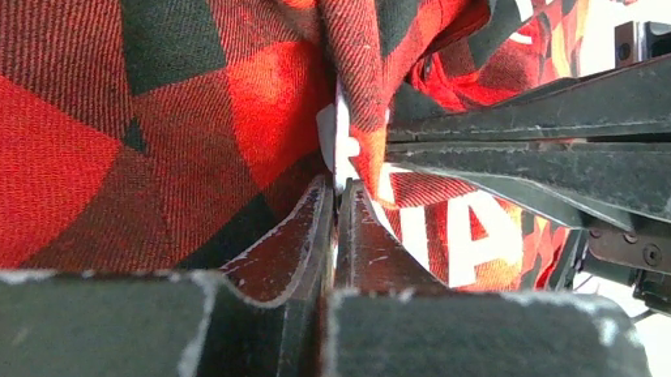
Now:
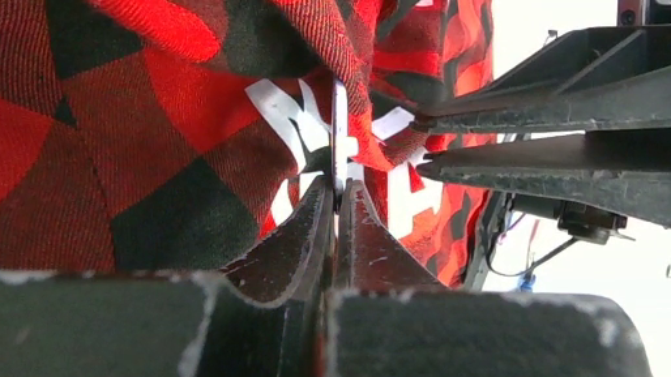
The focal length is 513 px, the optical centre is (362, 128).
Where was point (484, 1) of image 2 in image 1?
[574, 48]
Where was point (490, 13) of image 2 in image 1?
[578, 62]
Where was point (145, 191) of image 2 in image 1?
[214, 232]
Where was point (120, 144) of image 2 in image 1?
[193, 176]
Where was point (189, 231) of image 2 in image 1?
hidden
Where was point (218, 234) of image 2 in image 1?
hidden
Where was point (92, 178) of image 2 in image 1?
[157, 214]
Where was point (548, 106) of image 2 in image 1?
moved
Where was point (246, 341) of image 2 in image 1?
on the gripper
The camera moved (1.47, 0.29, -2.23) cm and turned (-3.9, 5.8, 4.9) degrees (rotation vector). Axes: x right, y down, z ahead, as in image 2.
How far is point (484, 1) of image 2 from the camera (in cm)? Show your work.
In image 1: (574, 48)
Lens distortion: small
With the camera's turn undone = (574, 48) rotated by (3.9, -5.8, -4.9) degrees = (509, 0)
Parallax in x = 509 - 484 = 25 px
Pixels from centre = 509 - 362 = 147 px
Depth = (focal length * move right - pixels from centre * move ahead) / parallax = (513 * 1.47 - 147 * (-2.23)) / 25 = (754.11 - (-327.81)) / 25 = 1081.92 / 25 = 43.3 cm
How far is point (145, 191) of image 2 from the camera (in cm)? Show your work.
In image 1: (214, 232)
Lens distortion: small
With the camera's turn undone = (214, 232) rotated by (3.9, -5.8, -4.9) degrees = (166, 214)
Parallax in y = 214 - 191 = 23 px
Pixels from centre = 214 - 128 = 86 px
Depth = (focal length * move down - pixels from centre * move ahead) / parallax = (513 * 0.29 - 86 * (-2.23)) / 23 = (148.77 - (-191.78)) / 23 = 340.55 / 23 = 14.8 cm
